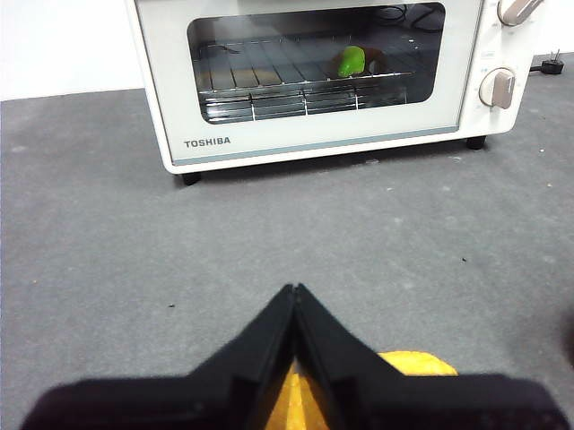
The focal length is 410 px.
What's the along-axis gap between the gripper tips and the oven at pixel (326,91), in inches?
11.3 in

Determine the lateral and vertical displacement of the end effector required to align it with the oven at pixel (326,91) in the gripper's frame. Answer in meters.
right 0.029 m, then up 0.047 m

